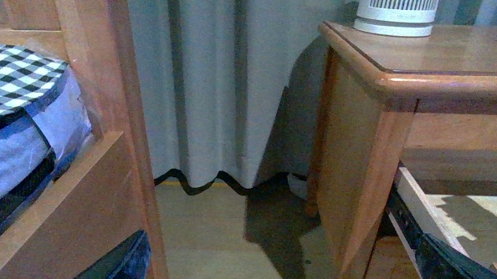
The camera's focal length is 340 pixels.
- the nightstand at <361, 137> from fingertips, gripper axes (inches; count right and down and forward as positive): 5, 4, 13
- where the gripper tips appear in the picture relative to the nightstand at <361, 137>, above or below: below
